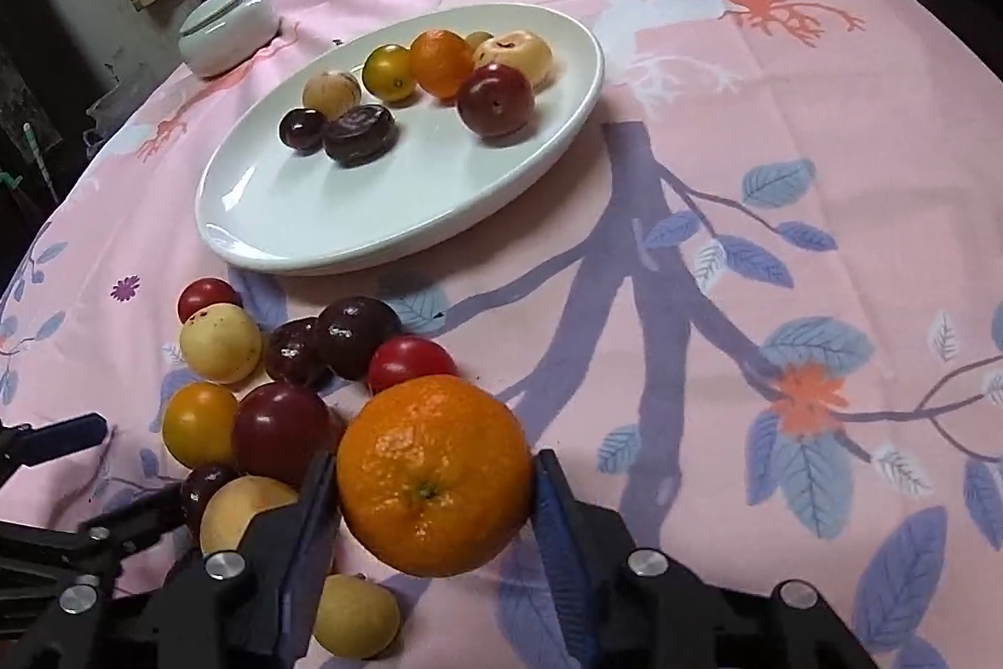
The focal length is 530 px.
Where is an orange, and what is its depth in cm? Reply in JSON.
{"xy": [434, 462], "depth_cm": 10.3}
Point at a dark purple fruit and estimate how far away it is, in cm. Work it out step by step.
Location: (353, 327)
Edges: (328, 364), (379, 300)
Size in pixels = sqrt((379 - 328)^2 + (364 - 300)^2) = 82 px
Actual size ≈ 3.1 cm
Distance from the camera = focal length * actual size / size in pixels = 530 * 3.1 / 82 = 20.0 cm
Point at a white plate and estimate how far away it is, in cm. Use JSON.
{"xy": [273, 208], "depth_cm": 30.5}
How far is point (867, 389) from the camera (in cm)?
13.0
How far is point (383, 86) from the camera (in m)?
0.308
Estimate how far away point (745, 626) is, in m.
0.061
